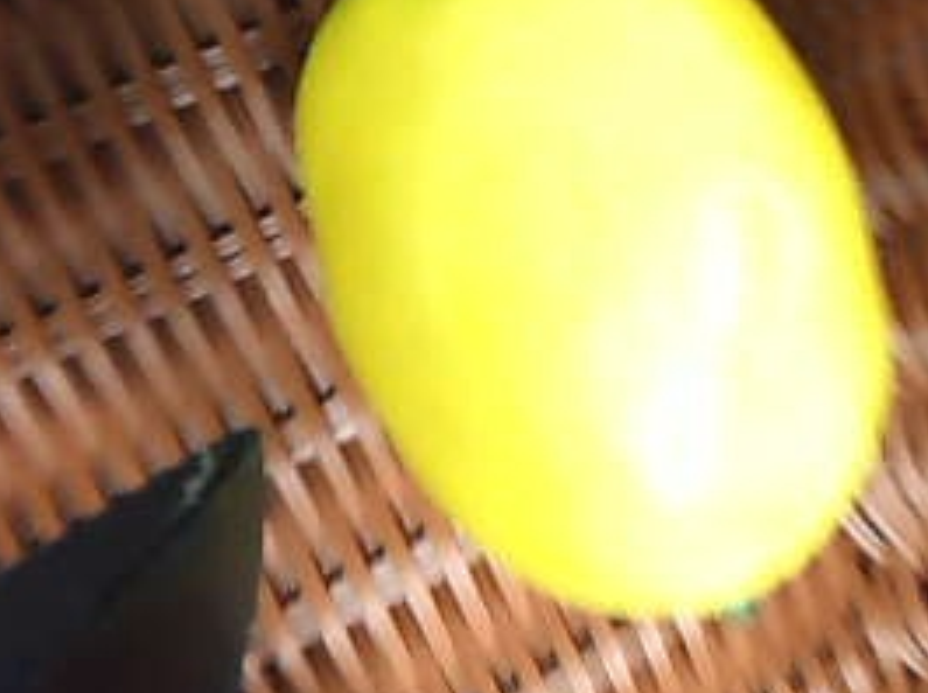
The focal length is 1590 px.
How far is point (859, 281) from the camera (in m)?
0.160
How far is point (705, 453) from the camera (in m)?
0.149
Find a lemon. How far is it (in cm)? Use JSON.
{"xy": [597, 243], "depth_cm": 14.8}
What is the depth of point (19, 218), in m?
0.188
